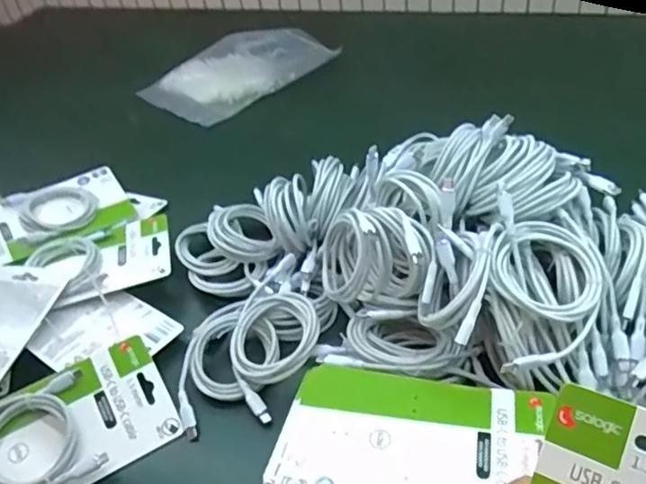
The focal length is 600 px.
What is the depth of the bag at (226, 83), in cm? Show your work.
Endpoints: (137, 94), (341, 47)
Actual size ≈ 33.1 cm
Apparent size = √((341 - 137)² + (94 - 47)²) = 209 px
Depth = focal length · actual size / apparent size = 600 · 33.1 / 209 = 95.0 cm
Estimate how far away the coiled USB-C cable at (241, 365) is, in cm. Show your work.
Endpoints: (263, 295), (263, 422)
Actual size ≈ 10.8 cm
Apparent size = 422 - 295 = 127 px
Depth = focal length · actual size / apparent size = 600 · 10.8 / 127 = 51.0 cm
